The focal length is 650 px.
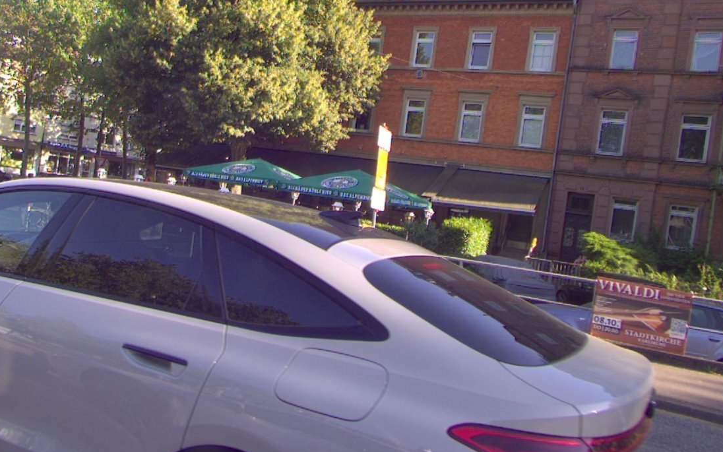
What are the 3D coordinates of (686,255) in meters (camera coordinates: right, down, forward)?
(12.68, 1.08, 28.29)

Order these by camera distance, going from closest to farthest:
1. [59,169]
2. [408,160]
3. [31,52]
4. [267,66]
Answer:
[267,66], [408,160], [31,52], [59,169]

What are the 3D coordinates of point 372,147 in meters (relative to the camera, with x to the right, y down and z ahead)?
(0.47, -3.94, 34.27)

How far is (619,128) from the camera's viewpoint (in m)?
30.9

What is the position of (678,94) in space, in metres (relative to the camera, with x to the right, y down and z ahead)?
(13.06, -5.34, 29.52)

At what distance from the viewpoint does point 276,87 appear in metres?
25.0

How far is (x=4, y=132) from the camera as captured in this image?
196 feet

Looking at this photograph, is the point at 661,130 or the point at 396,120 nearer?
the point at 661,130

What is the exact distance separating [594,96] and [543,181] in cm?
415

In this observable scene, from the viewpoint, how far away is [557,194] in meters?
31.0

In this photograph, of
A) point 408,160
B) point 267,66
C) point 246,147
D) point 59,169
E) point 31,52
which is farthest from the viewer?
point 59,169

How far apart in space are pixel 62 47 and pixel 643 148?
31.6 metres

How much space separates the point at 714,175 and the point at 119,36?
25.5 meters

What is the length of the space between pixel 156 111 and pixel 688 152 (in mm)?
25900

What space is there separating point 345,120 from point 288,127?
405cm

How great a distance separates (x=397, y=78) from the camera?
33837 millimetres

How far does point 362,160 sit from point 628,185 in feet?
39.8

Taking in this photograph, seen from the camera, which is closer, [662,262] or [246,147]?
[662,262]

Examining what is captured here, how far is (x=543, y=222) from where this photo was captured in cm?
3135

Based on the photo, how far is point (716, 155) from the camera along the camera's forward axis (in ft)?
95.3

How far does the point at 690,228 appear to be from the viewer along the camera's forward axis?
1182 inches

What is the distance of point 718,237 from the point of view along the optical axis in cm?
2903

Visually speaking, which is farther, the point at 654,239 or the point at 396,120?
the point at 396,120
